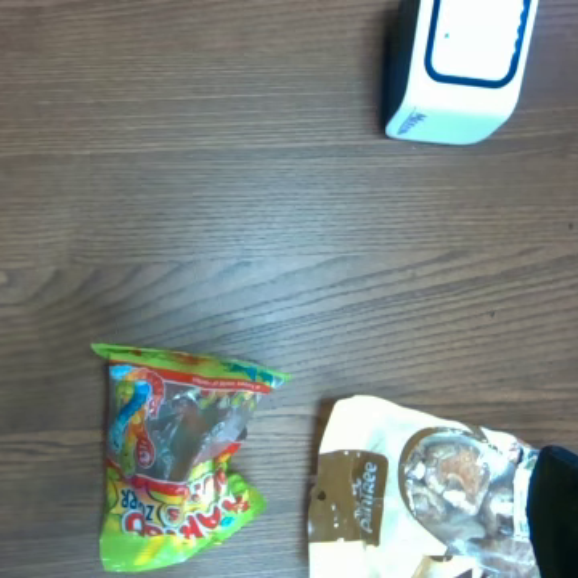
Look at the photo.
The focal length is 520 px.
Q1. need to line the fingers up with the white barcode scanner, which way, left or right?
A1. right

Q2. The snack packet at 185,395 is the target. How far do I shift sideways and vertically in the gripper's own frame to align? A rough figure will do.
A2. left 43 mm, then down 157 mm

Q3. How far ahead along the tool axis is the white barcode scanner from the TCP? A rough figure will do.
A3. roughly 347 mm

